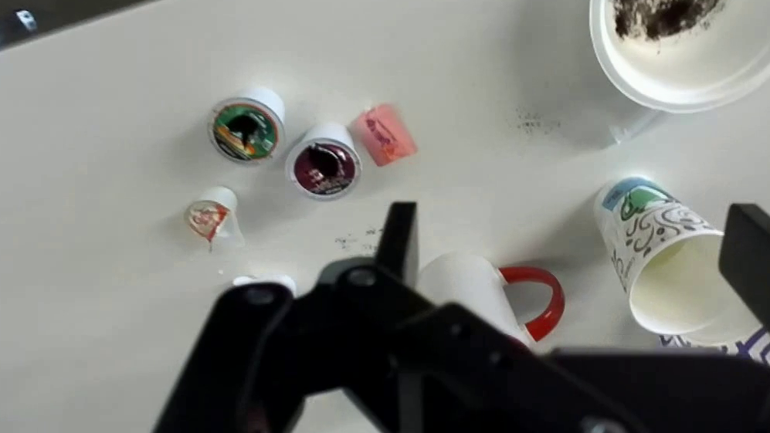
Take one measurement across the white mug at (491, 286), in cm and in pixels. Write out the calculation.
Real span ≈ 11.5 cm
Endpoints: (434, 260), (559, 318)
Span in the image = √((559 - 434)² + (318 - 260)²) = 138 px
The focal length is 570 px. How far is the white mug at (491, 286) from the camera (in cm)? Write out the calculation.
Distance = focal length · real span / span in the image = 570 · 11.5 / 138 = 47.5 cm
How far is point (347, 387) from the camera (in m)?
0.116
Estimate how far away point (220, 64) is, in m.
0.392
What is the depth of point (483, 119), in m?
0.433
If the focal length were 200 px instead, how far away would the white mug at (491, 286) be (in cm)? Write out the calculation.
Distance = focal length · real span / span in the image = 200 · 11.5 / 138 = 16.7 cm
